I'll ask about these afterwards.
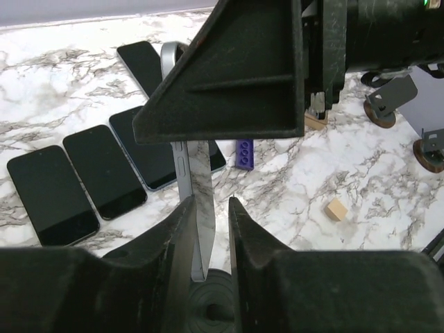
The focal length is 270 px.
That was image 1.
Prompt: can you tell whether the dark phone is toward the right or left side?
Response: Left.

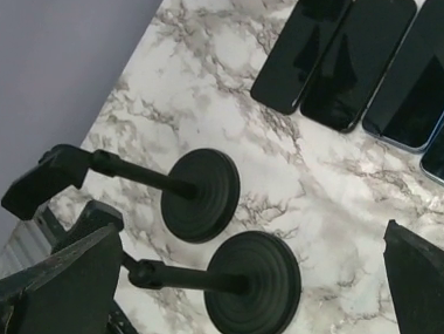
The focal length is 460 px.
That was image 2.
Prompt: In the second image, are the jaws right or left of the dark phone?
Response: Left.

